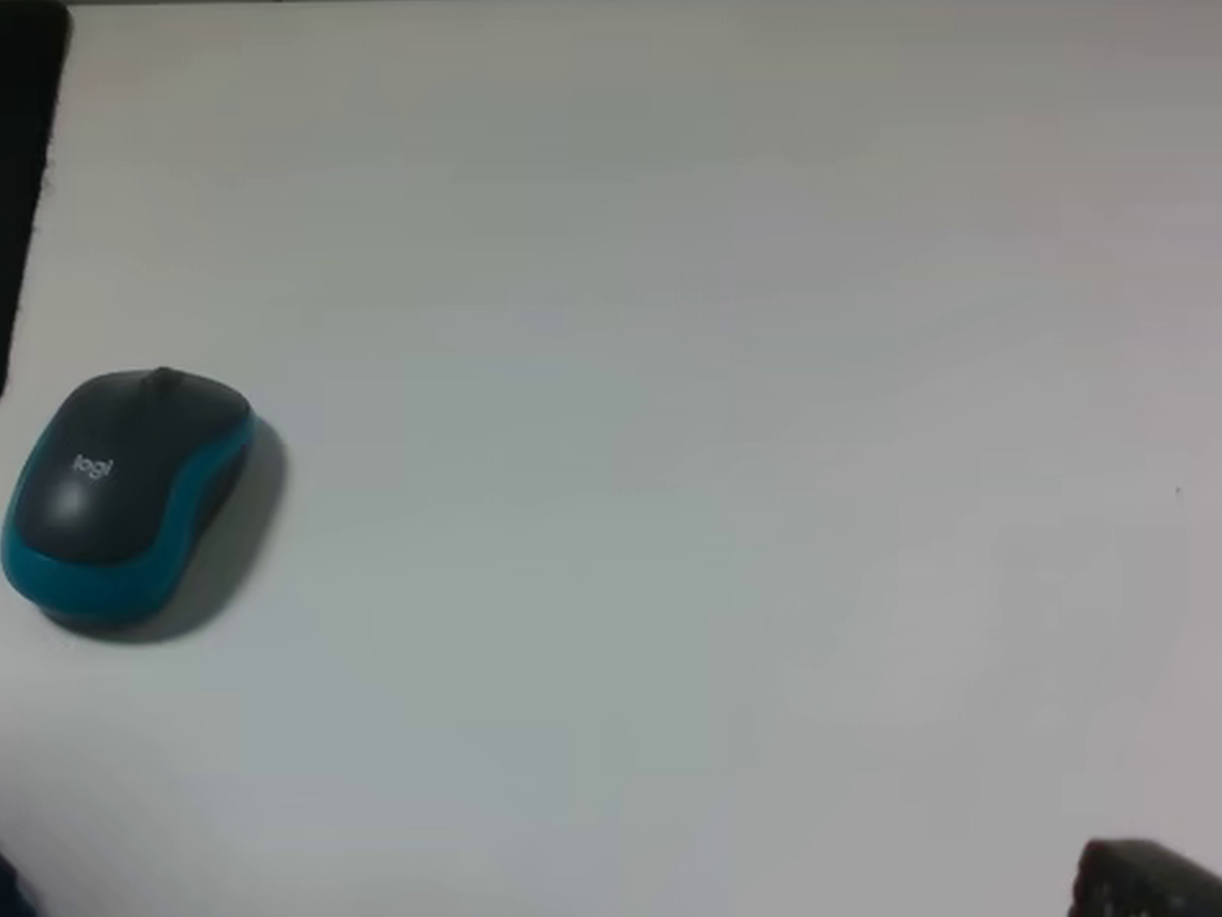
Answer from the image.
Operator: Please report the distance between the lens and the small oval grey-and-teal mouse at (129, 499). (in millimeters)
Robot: 430 millimeters
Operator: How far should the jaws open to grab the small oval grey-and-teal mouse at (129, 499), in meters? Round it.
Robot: 0.05 meters
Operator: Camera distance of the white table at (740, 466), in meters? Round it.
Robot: 0.47 meters
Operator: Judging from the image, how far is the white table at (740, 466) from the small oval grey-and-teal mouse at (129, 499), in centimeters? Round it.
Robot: 18 centimeters
